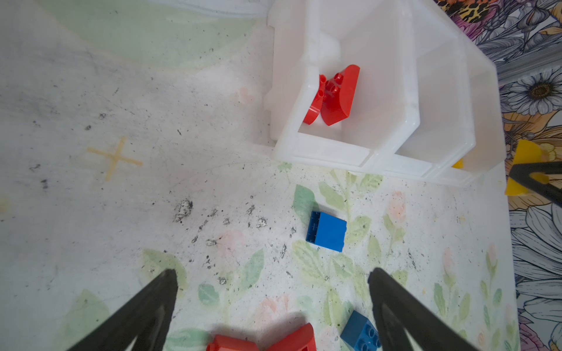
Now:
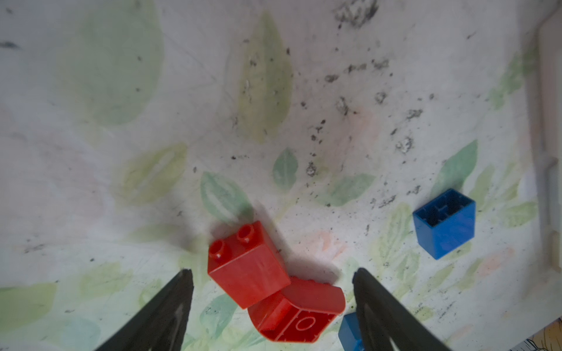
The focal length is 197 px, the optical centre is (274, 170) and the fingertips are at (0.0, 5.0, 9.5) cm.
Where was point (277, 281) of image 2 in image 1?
out of view
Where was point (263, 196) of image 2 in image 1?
[207, 319]
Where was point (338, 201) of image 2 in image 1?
[254, 279]
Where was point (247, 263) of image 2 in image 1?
out of view
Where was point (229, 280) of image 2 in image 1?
out of view
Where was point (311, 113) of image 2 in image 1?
[198, 260]
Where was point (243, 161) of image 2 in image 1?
[181, 313]
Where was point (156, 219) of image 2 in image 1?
out of view
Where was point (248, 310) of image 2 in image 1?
out of view
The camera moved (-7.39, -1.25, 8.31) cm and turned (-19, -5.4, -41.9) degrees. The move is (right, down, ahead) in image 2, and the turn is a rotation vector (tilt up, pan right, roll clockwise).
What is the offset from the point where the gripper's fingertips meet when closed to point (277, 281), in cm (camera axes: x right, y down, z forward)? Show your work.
Match in image 1: out of view, so can't triangulate
Depth by eye ≈ 10.6 cm
Right of the camera ≈ 0.2 cm
Down from the camera ≈ 5.6 cm
Offset = (right, down, depth) - fingertips = (0.2, 5.6, 10.6) - (0.0, 5.0, 9.5) = (0.2, 0.6, 1.1) cm
Between the fingers? maybe
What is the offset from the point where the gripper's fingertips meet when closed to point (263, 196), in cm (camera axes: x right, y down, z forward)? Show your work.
Match in image 1: (207, 319)
Lens distortion: small
With the camera's turn undone = (207, 319) rotated by (19, 5.4, 41.9) degrees = (185, 176)
Shift in x = 185 - 263 = -78 px
Pixels from centre = 185 - 274 = -89 px
Depth = (focal length × move right - pixels from centre × move ahead) / shift = (197 × (-7.39) - (-89) × 8.31) / (-78) = (-1455.83 - (-739.59)) / (-78) = -716.24 / (-78) = 9.2 cm
Right of the camera = (x - centre x) × depth / focal length = (263 - 274) × 9.2 / 197 = -0.5 cm
Down from the camera = (y - centre y) × depth / focal length = (196 - 170) × 9.2 / 197 = 1.2 cm
Offset = (right, down, depth) - fingertips = (-0.5, 1.2, 9.2) - (0.0, 5.0, 9.5) = (-0.5, -3.8, -0.3) cm
Between the fingers? no
